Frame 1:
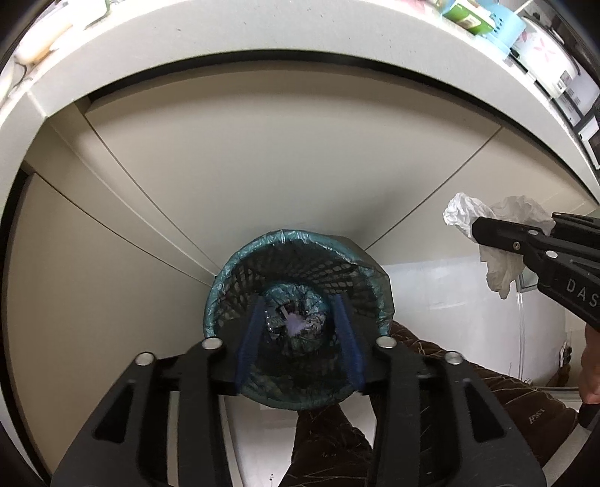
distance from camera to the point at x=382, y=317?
around 334 mm

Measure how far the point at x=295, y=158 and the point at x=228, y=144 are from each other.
around 66 mm

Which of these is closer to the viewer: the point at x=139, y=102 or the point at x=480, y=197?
the point at x=139, y=102

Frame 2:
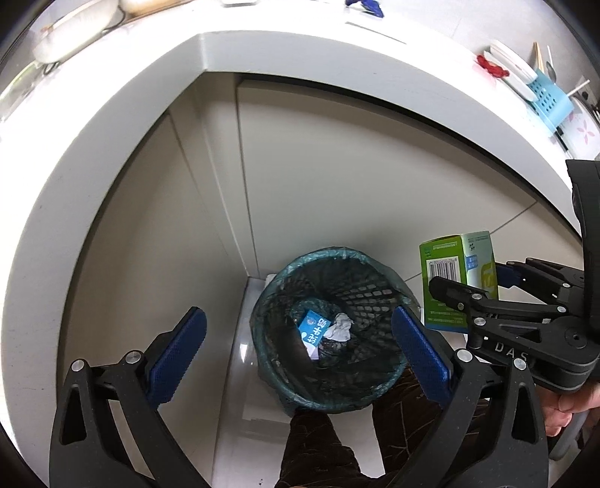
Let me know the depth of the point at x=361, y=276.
around 431 mm

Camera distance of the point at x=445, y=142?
around 171 mm

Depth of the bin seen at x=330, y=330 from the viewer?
around 557 mm

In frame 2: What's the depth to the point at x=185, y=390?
around 281 mm

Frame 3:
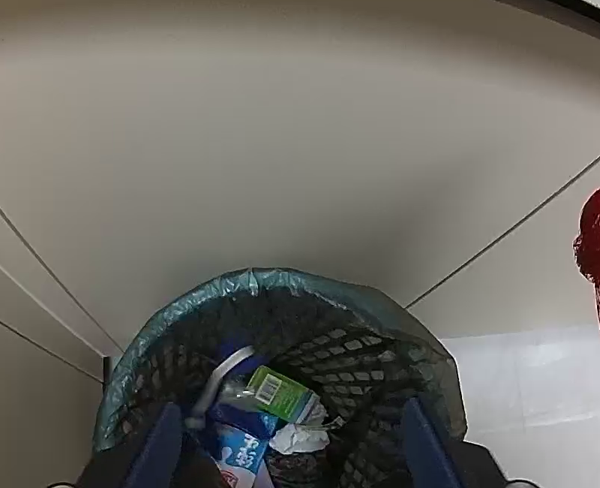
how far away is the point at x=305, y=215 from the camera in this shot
around 312 mm

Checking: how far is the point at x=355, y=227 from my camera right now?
around 336 mm

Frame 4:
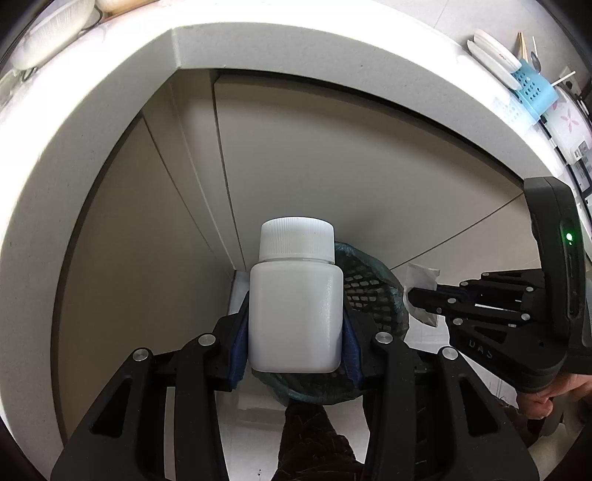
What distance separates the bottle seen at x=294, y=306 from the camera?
around 88 mm

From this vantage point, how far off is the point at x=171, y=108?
around 165 mm

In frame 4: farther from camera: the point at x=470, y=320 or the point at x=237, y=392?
the point at x=237, y=392

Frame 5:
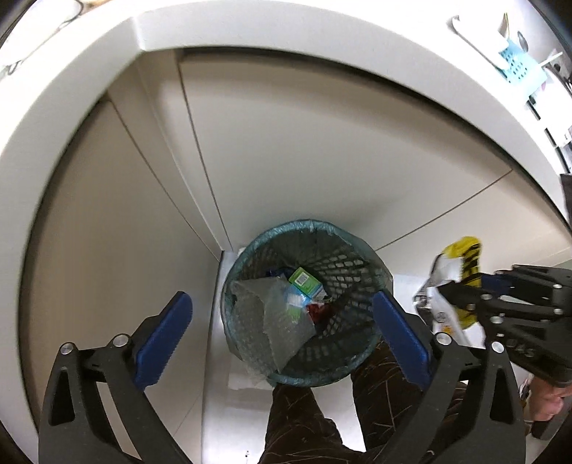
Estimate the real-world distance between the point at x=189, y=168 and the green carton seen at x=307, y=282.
around 388 mm

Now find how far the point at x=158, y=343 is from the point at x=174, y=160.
around 264 mm

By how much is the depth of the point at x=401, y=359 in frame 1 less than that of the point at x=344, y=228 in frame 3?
273 mm

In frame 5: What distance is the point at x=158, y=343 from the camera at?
around 69 mm

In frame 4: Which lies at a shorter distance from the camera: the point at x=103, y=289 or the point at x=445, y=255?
the point at x=103, y=289

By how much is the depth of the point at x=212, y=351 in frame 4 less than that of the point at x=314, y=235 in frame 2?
332 mm

